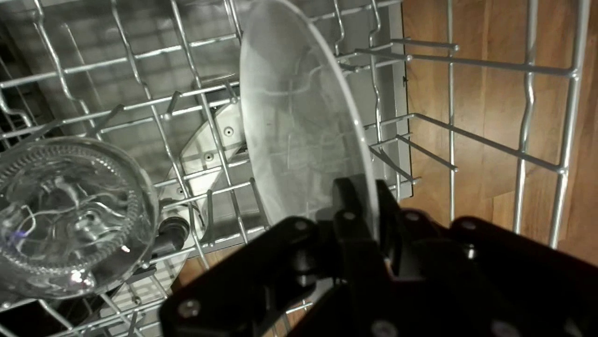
The camera sees the spot at pixel (577, 60) at a depth of 18 cm.
The distance from the camera to the spot at pixel (381, 98) is 74 cm.
The real-world distance between the spot at pixel (553, 240) and the spot at pixel (381, 98) is approximately 55 cm.
Looking at the spot at pixel (411, 198) and the spot at pixel (553, 240), what sits nearer the lens is the spot at pixel (553, 240).
Depth comparison of the spot at pixel (430, 91) and the spot at pixel (56, 170): the farther is the spot at pixel (430, 91).
The depth of the spot at pixel (221, 54) is 65 cm.
